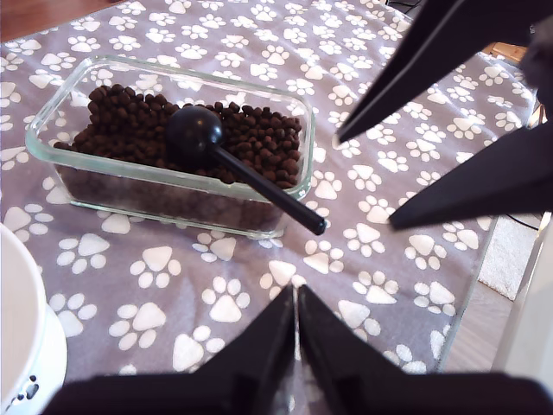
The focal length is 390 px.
### quick q: the spoon located at column 194, row 137 under 11 centimetres from the cam?
a. No
b. Yes
a

### Determine whether the spot at column 327, row 90 or the cat food located at column 121, row 121 is closer to the camera.
a. the spot at column 327, row 90
b. the cat food located at column 121, row 121
b

### the depth at the spot at column 9, row 123?
a. 17.7 centimetres
b. 33.1 centimetres
b

### Estimate the true distance between the cat food located at column 121, row 121 and the spoon located at column 194, row 137.
a. 3.7 centimetres
b. 14.4 centimetres
c. 7.3 centimetres
c

### Estimate the camera's range to the spot at column 484, row 340.
a. 54.2 centimetres
b. 27.3 centimetres
b

### Is the spot at column 422, row 90 further away from the camera than the spot at column 43, row 351?
a. Yes
b. No
b

